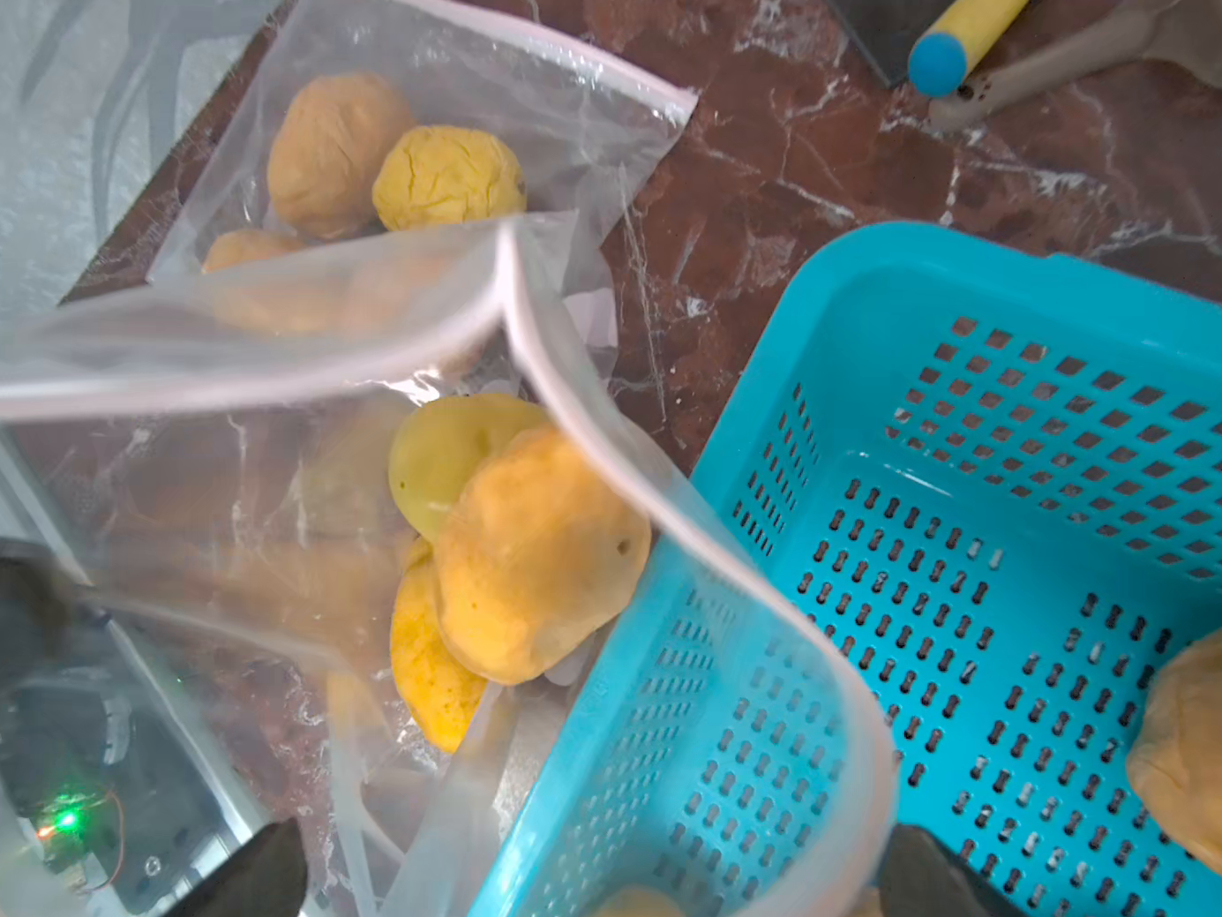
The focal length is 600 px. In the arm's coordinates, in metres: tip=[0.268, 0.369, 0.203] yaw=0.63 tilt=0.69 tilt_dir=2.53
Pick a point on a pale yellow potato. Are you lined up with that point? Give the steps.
Pale yellow potato: at (346, 118)
Spot straight below the gripper: (693, 711)
Error right in the picture: about -0.170 m
Error up in the picture: about 0.276 m
Picture right, in the arm's axes = (cos(yaw), sin(yaw)) = (cos(0.63), sin(0.63)) = (0.808, 0.589)
Picture up, in the arm's axes = (-sin(yaw), cos(yaw)) = (-0.589, 0.808)
Move = error right * picture right + error up * picture up = -0.170 * (0.808, 0.589) + 0.276 * (-0.589, 0.808) = (-0.300, 0.123) m
Target = tip + move = (0.268, 0.369) + (-0.300, 0.123) = (-0.032, 0.492) m
Distance to move = sqrt((-0.300)^2 + 0.123^2) = 0.324 m
Lined up (within 0.02 m)? 0.324 >= 0.02, so no
